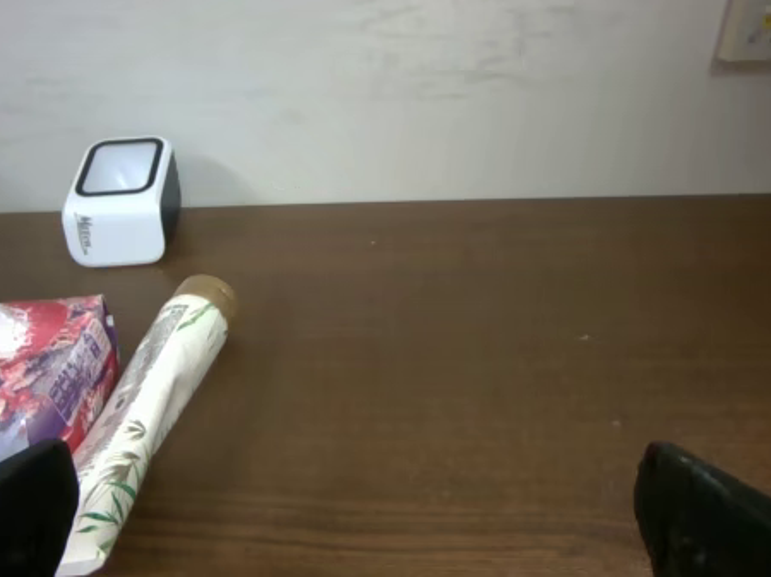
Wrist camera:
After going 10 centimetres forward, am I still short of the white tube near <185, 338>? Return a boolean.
true

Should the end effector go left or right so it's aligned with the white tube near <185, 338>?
left

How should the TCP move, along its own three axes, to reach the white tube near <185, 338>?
10.3 centimetres to the left, 11.2 centimetres down and 22.3 centimetres forward

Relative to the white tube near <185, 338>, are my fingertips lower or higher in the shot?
lower

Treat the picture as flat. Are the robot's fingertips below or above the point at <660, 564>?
above

